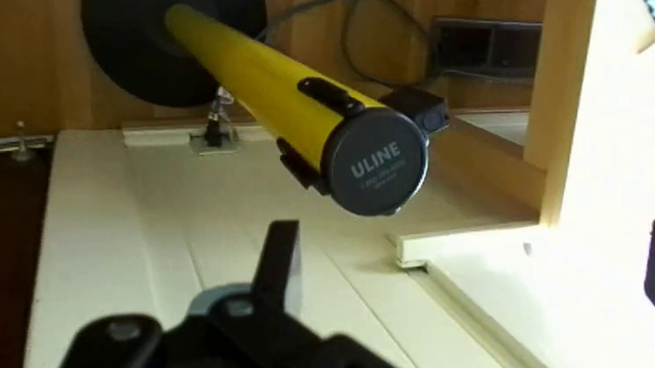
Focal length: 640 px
1. Please report how much more distance separates the camera from the spot at pixel (180, 130) than from the yellow post @ (263, 82). [centimeters] No need to be exact. Answer in a sentence.
That's about 77 cm.
2. Say the depth of the spot at pixel (637, 104). [centimeters] No need to be exact. Tell me briefly.
Depth: 78 cm.
3. Based on this photo, what's the distance between the spot at pixel (469, 95) and the yellow post @ (263, 82)? [centimeters] No need to be exact. Answer in a sentence.
The distance is about 111 cm.
4. Give me the depth of the spot at pixel (469, 95). [centimeters] No need to be exact. Tell me briefly.
Approximately 152 cm.
5. Given the spot at pixel (91, 279) and the spot at pixel (171, 9), return the one farther from the camera. Answer in a sentence.
The spot at pixel (171, 9) is the farther one.
6. Assess if the spot at pixel (212, 210) is at a larger distance from the camera than the spot at pixel (233, 264). (yes/no)
Yes.
7. Estimate the true distance between the spot at pixel (637, 104) and the spot at pixel (180, 130). [centimeters] No need to be exact. Tell me briefly.
Roughly 83 cm in a straight line.
